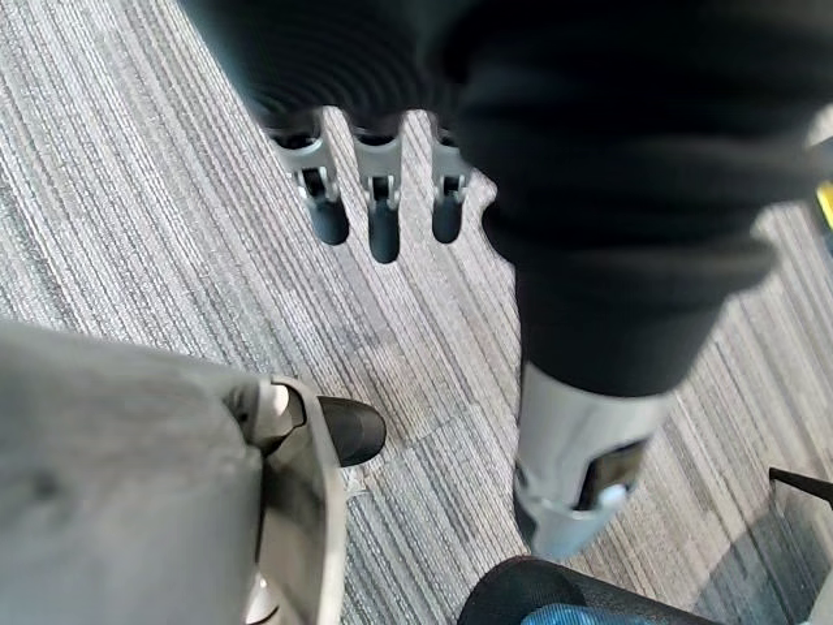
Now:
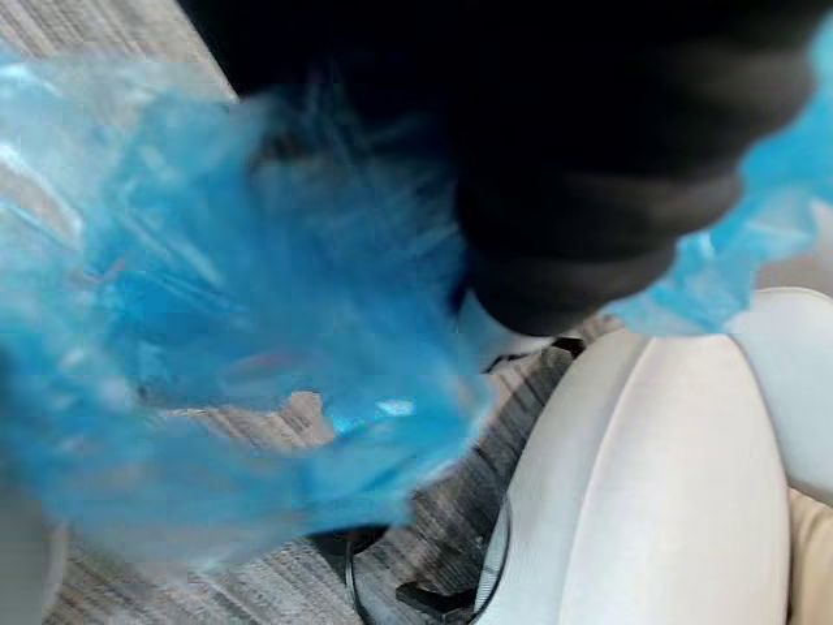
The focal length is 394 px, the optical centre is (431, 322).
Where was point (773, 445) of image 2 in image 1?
out of view
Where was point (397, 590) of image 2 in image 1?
out of view
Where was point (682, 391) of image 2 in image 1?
out of view
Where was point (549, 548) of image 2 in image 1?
out of view
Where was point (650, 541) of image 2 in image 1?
out of view
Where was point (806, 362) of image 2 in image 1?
out of view
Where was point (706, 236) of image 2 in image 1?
out of view
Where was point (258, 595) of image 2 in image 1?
out of view
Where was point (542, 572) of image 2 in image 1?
out of view
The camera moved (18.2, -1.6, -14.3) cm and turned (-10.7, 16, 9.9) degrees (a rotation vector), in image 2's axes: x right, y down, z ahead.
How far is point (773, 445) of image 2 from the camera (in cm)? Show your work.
Match in image 1: out of view, so can't triangulate
Estimated depth ≈ 71.4 cm
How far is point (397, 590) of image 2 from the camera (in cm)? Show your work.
Match in image 1: out of view, so can't triangulate
Estimated depth ≈ 67.6 cm
